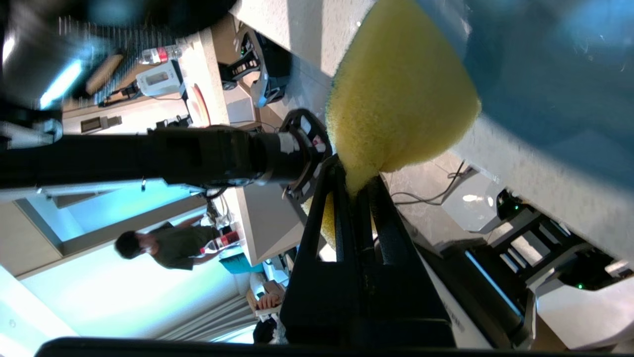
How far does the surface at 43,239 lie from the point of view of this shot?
119.5 inches from the camera.
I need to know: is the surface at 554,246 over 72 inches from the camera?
no
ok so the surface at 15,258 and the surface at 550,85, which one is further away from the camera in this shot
The surface at 15,258 is further.
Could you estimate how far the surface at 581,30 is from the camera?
About 7.0 inches from the camera.
